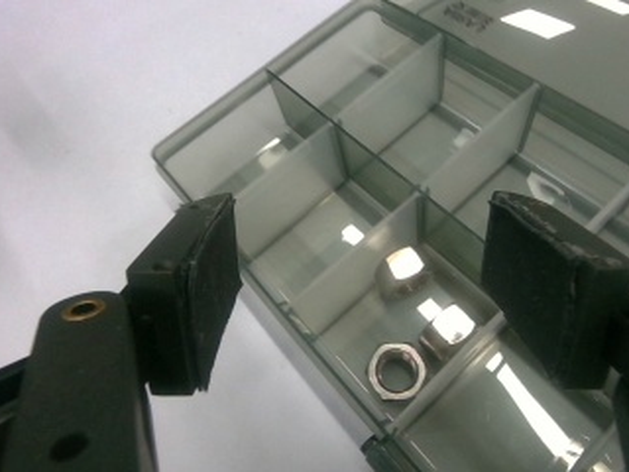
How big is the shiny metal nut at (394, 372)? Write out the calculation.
Real span ≈ 2.1 cm
Opposite edges: (368, 372), (425, 372)
Span in the image = 425 - 368 = 57 px
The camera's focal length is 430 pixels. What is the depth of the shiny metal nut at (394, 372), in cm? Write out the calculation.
Depth = focal length × real span / span in the image = 430 × 2.1 / 57 = 15.8 cm
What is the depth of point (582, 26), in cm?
22.1
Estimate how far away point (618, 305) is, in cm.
7.4
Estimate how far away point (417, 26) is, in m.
0.19
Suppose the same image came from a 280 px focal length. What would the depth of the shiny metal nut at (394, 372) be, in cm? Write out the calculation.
Depth = focal length × real span / span in the image = 280 × 2.1 / 57 = 10.3 cm
